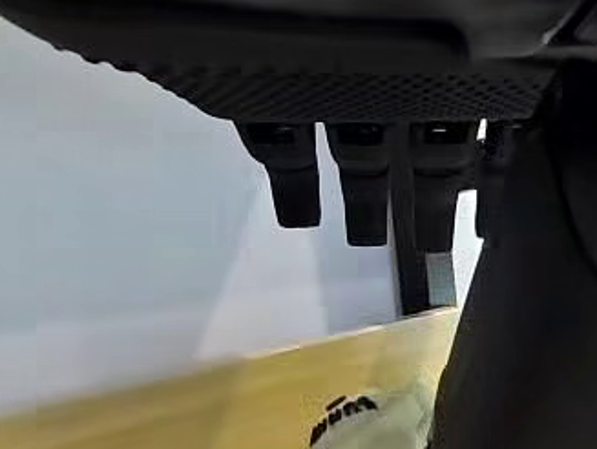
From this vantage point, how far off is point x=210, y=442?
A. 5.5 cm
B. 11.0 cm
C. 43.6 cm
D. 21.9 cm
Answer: D
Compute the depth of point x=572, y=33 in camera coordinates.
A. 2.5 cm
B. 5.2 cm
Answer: B
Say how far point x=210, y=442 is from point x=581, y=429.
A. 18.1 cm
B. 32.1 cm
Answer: A
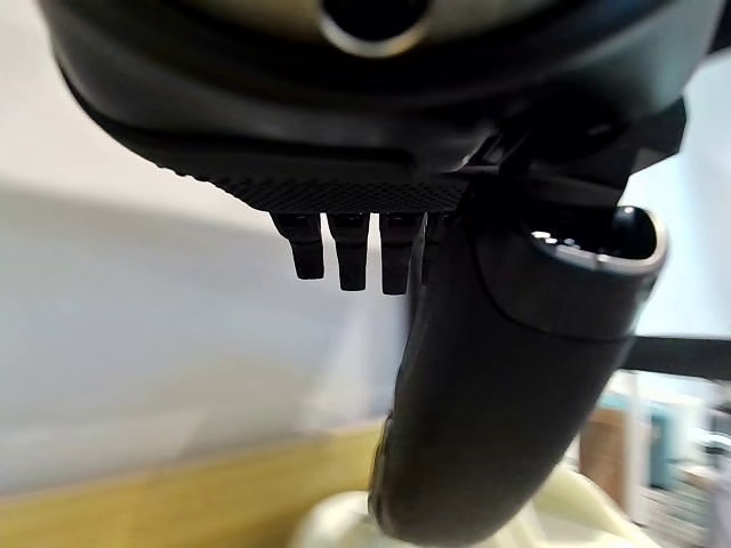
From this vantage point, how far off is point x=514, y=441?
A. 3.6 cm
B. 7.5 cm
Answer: B
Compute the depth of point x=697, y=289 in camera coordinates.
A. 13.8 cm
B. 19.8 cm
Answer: B
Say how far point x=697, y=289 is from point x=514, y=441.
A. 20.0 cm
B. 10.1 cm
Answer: A
